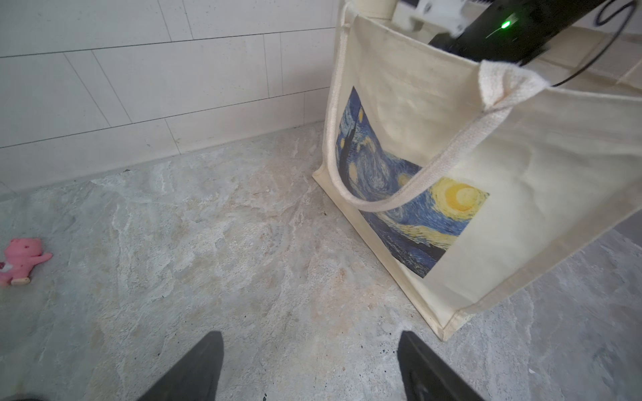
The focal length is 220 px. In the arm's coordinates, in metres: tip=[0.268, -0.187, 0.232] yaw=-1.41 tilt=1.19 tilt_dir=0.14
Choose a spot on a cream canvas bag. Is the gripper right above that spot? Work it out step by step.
Cream canvas bag: at (520, 139)
Where the gripper would land: (301, 391)
Error right in the picture ≈ 0.140 m
Error up in the picture ≈ 0.109 m
Picture right, in the arm's axes = (cos(yaw), sin(yaw)) = (cos(-1.41), sin(-1.41)) = (0.160, -0.987)
Picture up, in the arm's axes = (-sin(yaw), cos(yaw)) = (0.987, 0.160)
Move = error right · picture right + error up · picture up = 0.140 · (0.160, -0.987) + 0.109 · (0.987, 0.160) = (0.130, -0.121) m
New position = tip + move = (0.268, -0.187) + (0.130, -0.121) = (0.398, -0.308) m
Length of the move = √(0.130² + (-0.121)²) = 0.178 m
Lined up (within 0.02 m)? 0.178 ≥ 0.02, so no
